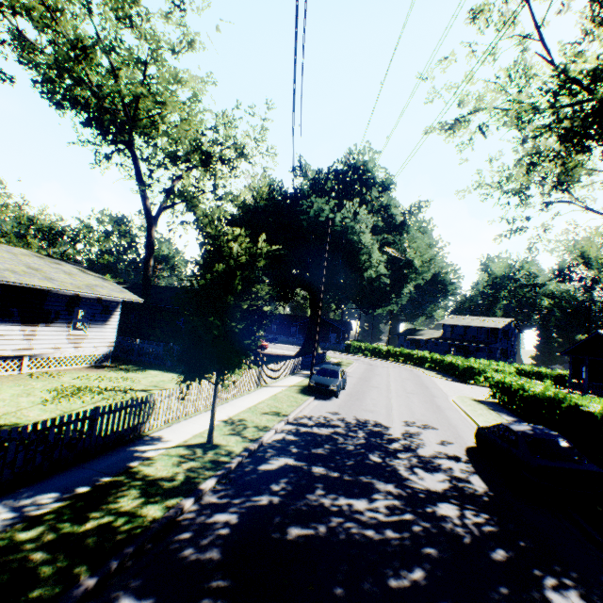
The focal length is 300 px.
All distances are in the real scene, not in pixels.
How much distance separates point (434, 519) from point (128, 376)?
16.9 meters

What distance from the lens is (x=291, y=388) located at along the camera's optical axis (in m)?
19.2

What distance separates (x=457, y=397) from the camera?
921 inches

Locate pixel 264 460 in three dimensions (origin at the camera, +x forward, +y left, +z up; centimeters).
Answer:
(909, 112, -479)

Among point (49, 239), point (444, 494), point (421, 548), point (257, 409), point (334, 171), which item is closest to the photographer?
point (421, 548)

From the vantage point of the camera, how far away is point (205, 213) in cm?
920

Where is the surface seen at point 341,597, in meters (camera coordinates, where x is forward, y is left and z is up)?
(4.71, -0.63, -4.63)

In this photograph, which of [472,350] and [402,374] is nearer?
[402,374]

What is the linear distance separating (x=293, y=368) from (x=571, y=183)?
2196 cm

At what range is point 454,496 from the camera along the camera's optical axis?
8.30 meters

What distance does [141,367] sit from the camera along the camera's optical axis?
2030 centimetres

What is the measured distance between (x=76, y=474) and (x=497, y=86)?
21.6 metres

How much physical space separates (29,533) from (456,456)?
40.1 feet

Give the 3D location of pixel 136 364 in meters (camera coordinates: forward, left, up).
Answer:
(21.53, 11.81, -4.47)

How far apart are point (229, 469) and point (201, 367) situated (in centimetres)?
291

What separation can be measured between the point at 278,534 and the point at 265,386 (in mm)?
12986

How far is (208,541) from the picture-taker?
219 inches

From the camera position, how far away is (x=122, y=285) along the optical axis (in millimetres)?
33969

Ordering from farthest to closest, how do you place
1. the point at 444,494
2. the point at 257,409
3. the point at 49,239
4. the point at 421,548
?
the point at 49,239
the point at 257,409
the point at 444,494
the point at 421,548

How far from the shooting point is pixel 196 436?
9.93 m

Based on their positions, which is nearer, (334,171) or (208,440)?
(208,440)

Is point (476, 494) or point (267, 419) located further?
point (267, 419)

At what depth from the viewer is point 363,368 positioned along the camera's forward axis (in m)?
35.3
